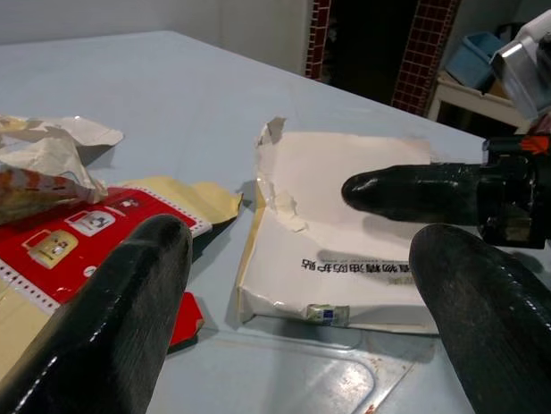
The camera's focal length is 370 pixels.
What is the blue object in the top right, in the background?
It is a blue plastic container, like a bin or basket.
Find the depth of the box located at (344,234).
around 215 mm
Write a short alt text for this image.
A robot gripper hovers over used packaging on a light blue table.
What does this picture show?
Black gripper fingers reach over a pale blue tabletop holding a white cardboard packet with Chinese writing, a torn red and yellow package, and a crumpled wrapper.
